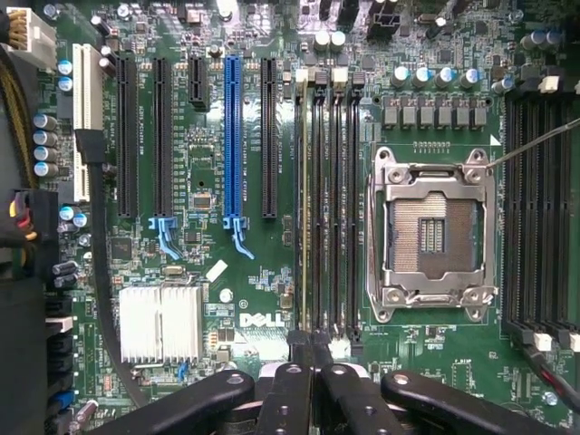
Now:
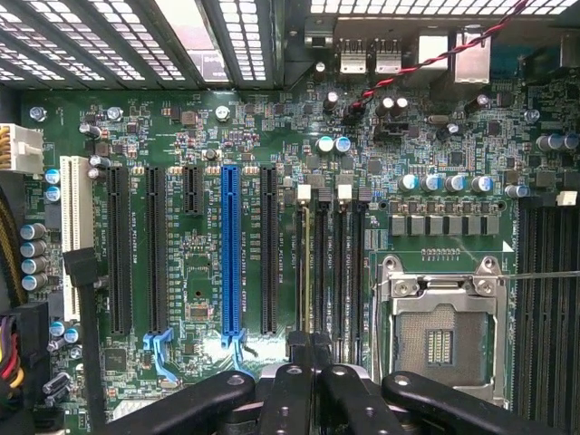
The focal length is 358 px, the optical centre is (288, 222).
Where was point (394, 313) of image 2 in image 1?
[388, 199]
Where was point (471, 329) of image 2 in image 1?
[462, 217]
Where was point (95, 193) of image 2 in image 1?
[105, 88]
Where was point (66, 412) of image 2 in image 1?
[74, 300]
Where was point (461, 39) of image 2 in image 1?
out of view
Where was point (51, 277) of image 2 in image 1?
[61, 168]
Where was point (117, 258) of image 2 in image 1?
[125, 145]
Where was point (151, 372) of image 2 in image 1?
[156, 261]
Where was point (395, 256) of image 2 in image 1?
[388, 147]
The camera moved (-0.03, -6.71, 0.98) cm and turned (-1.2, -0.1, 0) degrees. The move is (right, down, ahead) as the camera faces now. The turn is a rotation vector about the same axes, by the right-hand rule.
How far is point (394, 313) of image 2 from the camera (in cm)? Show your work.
In image 1: (388, 199)
Lens distortion: small
Corrected for the turn = (388, 199) rotated by (1.2, 0.1, 0) degrees = (389, 191)
Shift in y = 191 - 313 = -122 px
Pixels from centre = 191 - 222 = -31 px
Depth = (focal length × move down - pixels from centre × move ahead) / shift = (358 × (-6.71) - (-31) × 0.98) / (-122) = (-2402.18 - (-30.38)) / (-122) = -2371.8 / (-122) = 19.4 cm
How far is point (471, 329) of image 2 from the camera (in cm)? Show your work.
In image 1: (462, 217)
Lens distortion: small
Corrected for the turn = (462, 217) rotated by (1.2, 0.1, 0) degrees = (463, 209)
Shift in y = 209 - 329 = -120 px
Pixels from centre = 209 - 222 = -13 px
Depth = (focal length × move down - pixels from centre × move ahead) / shift = (358 × (-6.71) - (-13) × 0.98) / (-120) = (-2402.18 - (-12.74)) / (-120) = -2389.44 / (-120) = 19.9 cm
